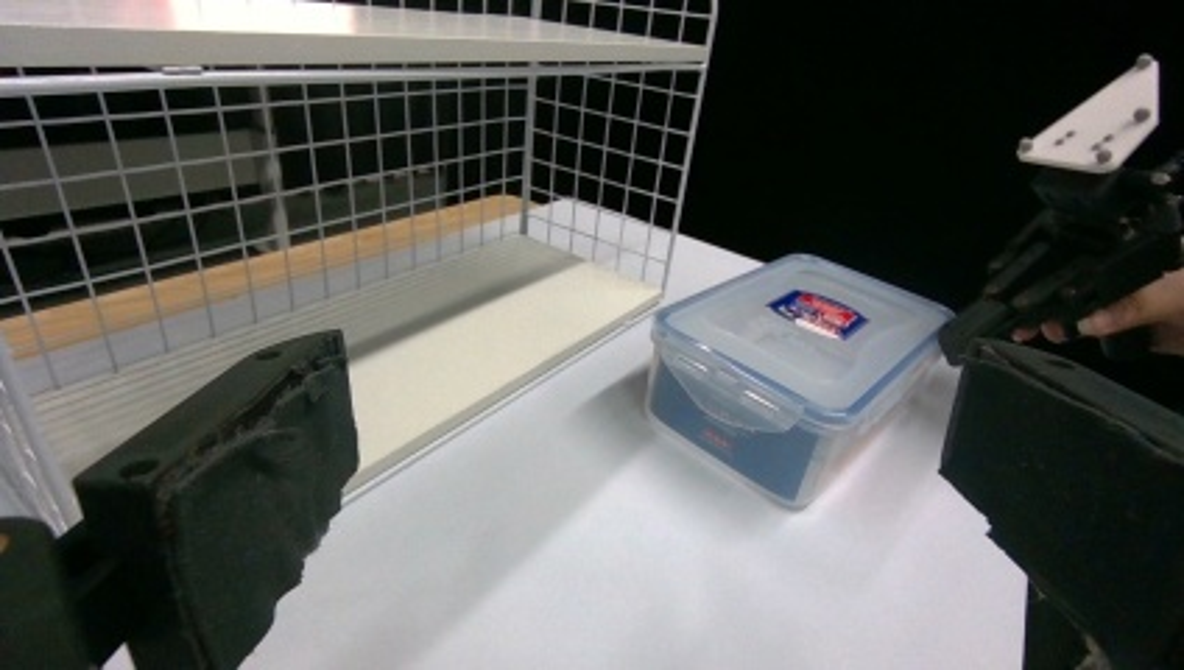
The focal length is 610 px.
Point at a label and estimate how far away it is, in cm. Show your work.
Location: (808, 308)
Edge pixels: (780, 299), (856, 329)
Span in pixels = sqrt((856 - 780)**2 + (329 - 299)**2) = 82 px
Actual span ~ 4.7 cm
Depth = focal length * actual span / span in pixels = 610 * 4.7 / 82 = 35.0 cm
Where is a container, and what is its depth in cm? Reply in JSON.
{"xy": [794, 350], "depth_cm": 32.5}
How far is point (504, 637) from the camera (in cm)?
23.6
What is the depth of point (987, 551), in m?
0.305
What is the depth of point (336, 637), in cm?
22.7
